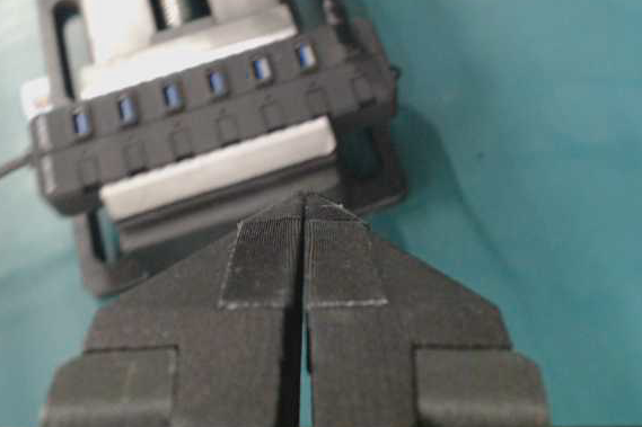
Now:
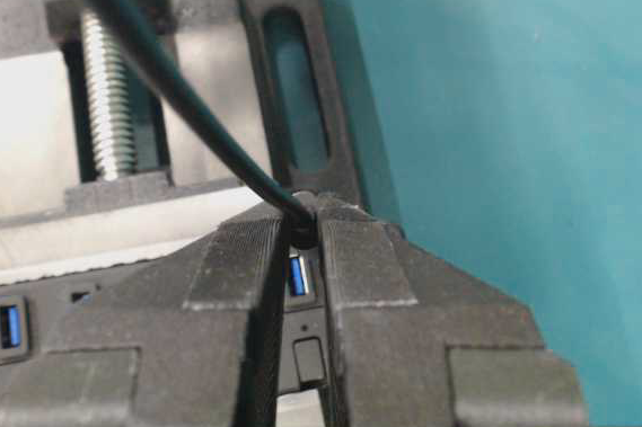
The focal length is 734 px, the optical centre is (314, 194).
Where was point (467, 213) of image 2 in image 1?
[433, 44]
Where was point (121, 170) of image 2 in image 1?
[182, 20]
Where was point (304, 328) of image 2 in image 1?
[312, 84]
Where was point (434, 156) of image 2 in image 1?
[404, 11]
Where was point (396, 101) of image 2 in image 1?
out of view
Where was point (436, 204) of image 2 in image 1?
[409, 41]
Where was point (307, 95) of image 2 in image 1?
out of view
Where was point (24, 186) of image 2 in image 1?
[123, 50]
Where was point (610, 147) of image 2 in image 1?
out of view
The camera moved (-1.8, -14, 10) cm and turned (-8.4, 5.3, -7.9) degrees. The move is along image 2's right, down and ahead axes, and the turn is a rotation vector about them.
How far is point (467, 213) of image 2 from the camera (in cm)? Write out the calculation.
Match in image 1: (433, 44)
Lens distortion: small
With the camera's turn undone = (433, 44) rotated by (8.4, -5.3, 7.9) degrees = (395, -56)
Shift in y = -56 - 213 = -269 px
Pixels from centre = -56 - 194 = -250 px
Depth = (focal length * move down - pixels from centre * move ahead) / shift = (734 * (-14) - (-250) * 10) / (-269) = (-10276 - (-2500)) / (-269) = -7776 / (-269) = 28.9 cm
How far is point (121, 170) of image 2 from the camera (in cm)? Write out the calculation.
Match in image 1: (182, 20)
Lens distortion: small
With the camera's turn undone = (182, 20) rotated by (8.4, -5.3, 7.9) degrees = (137, -126)
Shift in y = -126 - 170 = -296 px
Pixels from centre = -126 - 194 = -320 px
Depth = (focal length * move down - pixels from centre * move ahead) / shift = (734 * (-14) - (-320) * 10) / (-296) = (-10276 - (-3200)) / (-296) = -7076 / (-296) = 23.9 cm
